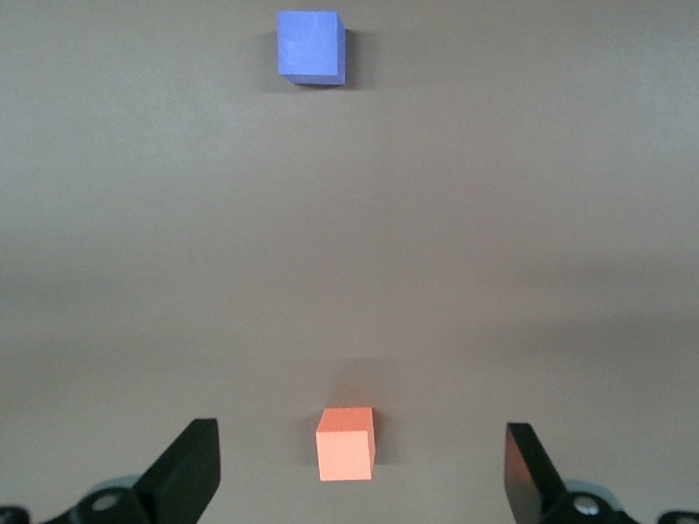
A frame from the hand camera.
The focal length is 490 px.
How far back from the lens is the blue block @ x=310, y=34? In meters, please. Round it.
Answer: 0.47 meters.
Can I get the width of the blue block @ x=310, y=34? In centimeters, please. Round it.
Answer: Somewhere near 6 centimeters.
